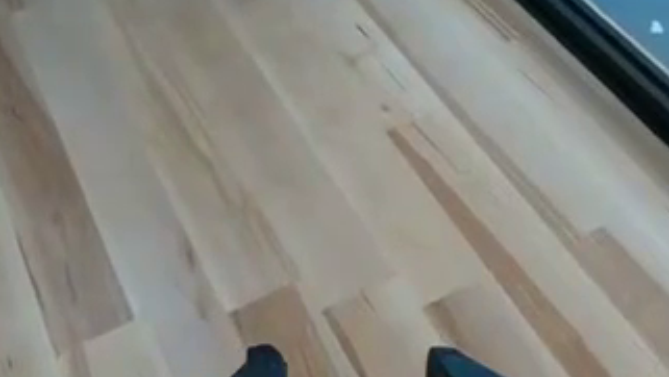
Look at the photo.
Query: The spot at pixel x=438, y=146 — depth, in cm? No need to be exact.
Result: 41 centimeters
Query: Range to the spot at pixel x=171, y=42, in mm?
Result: 468 millimeters
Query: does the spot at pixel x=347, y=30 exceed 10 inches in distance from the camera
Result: Yes
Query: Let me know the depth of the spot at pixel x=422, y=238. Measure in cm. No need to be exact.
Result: 37 centimeters
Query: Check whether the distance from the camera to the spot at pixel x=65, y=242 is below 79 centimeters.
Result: Yes
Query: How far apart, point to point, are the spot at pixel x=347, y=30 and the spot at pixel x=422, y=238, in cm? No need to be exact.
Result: 17 centimeters
